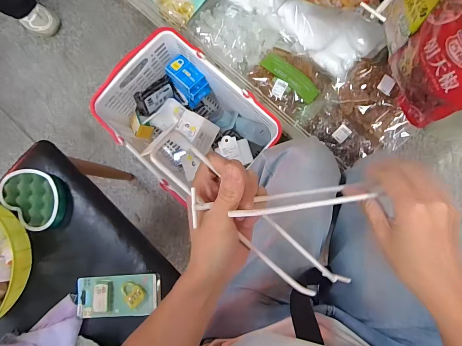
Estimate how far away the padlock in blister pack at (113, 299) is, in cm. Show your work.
Edges: (77, 298), (160, 294)
Real size ~ 14.6 cm
Apparent size = sqrt((160 - 77)**2 + (298 - 294)**2) = 83 px
Focal length ~ 310 px
Distance from the camera = focal length * real size / apparent size = 310 * 14.6 / 83 = 54.5 cm
